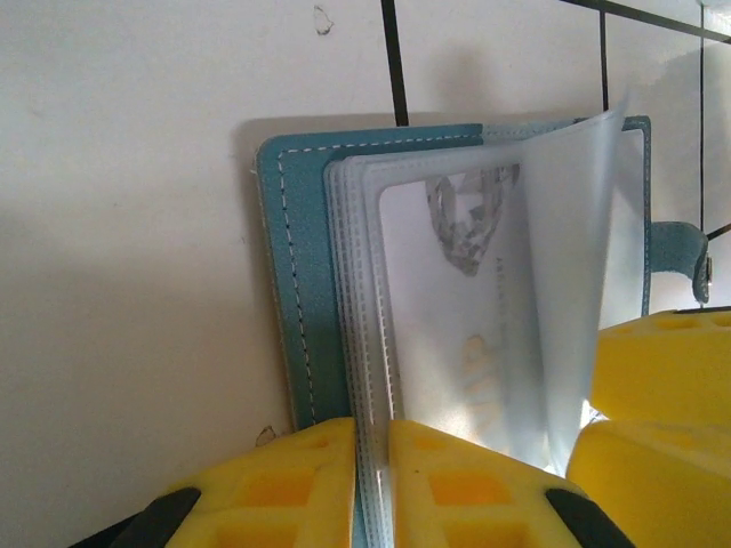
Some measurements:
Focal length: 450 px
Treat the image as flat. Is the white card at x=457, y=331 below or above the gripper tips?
Above.
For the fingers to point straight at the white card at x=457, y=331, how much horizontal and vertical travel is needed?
Right by 0.019 metres, then up by 0.017 metres.
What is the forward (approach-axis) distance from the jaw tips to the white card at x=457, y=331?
0.016 metres.
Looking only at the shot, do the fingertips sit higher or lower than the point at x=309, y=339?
Lower.
